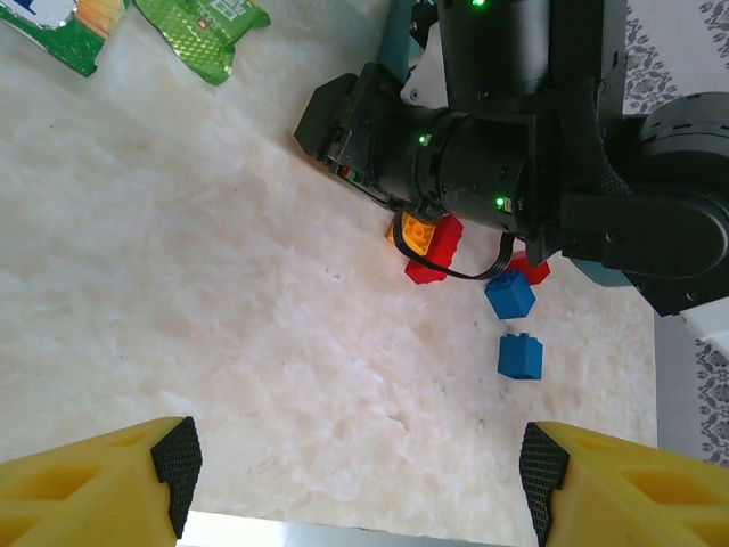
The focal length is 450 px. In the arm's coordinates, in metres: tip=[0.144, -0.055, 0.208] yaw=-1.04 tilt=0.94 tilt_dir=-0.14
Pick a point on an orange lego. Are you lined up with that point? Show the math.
Orange lego: at (412, 234)
Going straight down, the gripper lands at: (122, 401)
Error right in the picture: about 0.208 m
Error up in the picture: about 0.137 m
Picture right, in the arm's axes = (cos(yaw), sin(yaw)) = (cos(-1.04), sin(-1.04)) = (0.506, -0.862)
Picture up, in the arm's axes = (-sin(yaw), cos(yaw)) = (0.862, 0.506)
Move = error right * picture right + error up * picture up = 0.208 * (0.506, -0.862) + 0.137 * (0.862, 0.506) = (0.223, -0.110) m
Target = tip + move = (0.144, -0.055) + (0.223, -0.110) = (0.367, -0.165) m
Length of the move = sqrt(0.223^2 + (-0.110)^2) = 0.249 m
Lined up (within 0.02 m)? 0.249 >= 0.02, so no
